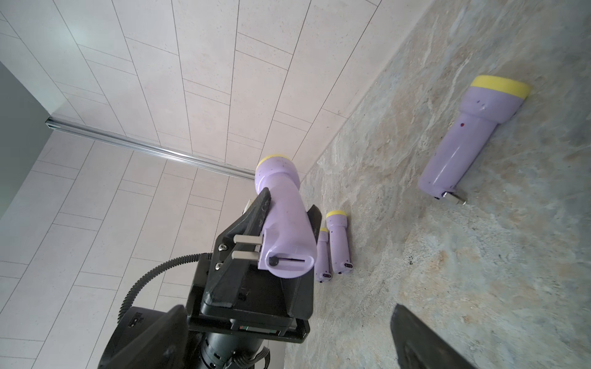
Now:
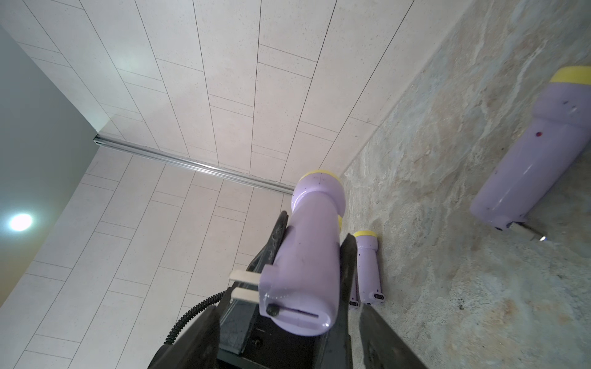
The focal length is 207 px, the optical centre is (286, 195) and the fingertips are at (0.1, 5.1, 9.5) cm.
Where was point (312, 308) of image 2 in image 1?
[304, 255]
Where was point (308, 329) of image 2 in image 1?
[296, 271]
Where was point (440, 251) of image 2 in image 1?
[396, 221]
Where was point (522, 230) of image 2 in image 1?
[452, 198]
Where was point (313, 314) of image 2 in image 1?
[301, 260]
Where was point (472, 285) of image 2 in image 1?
[419, 244]
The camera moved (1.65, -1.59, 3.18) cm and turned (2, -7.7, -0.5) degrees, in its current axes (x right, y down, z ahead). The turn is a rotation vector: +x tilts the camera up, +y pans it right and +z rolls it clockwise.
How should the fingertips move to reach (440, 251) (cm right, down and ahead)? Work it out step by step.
Match in image 1: (396, 221)
Lens distortion: small, but non-square pixels can throw off triangulation
Depth by eye ≈ 27.1 cm
Right of the camera ≈ 20.2 cm
Down from the camera ≈ 6.8 cm
From the fingertips = (right, down, depth) − fingertips = (20.2, 6.8, 27.1) − (0.1, 5.1, 9.5) = (20.1, 1.7, 17.6) cm
Between the fingers? no
